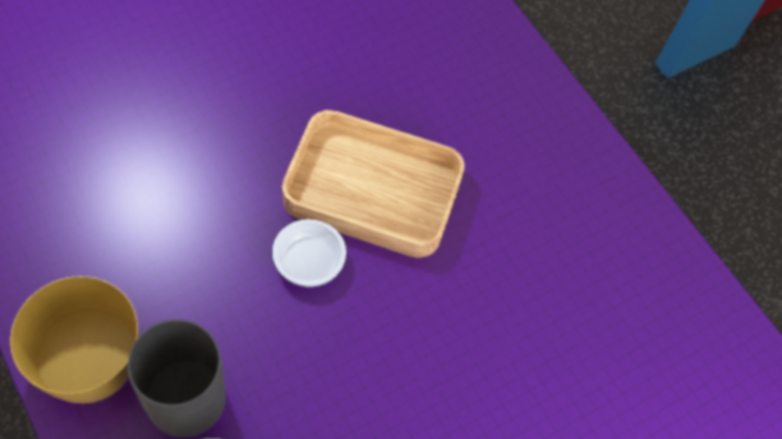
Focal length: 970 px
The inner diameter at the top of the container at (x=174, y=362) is 8 cm.
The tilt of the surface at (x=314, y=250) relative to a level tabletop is 0 deg.
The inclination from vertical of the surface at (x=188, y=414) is 0 deg.
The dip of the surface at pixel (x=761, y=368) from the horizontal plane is 0 deg.
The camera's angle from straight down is 29 deg.
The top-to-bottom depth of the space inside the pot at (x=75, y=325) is 6 cm.
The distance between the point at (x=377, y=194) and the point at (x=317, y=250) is 10 cm.
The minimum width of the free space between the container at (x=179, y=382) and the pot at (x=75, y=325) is 1 cm.
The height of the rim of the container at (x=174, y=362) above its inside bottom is 11 cm.
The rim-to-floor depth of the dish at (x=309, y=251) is 2 cm.
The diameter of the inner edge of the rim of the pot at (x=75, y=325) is 13 cm.
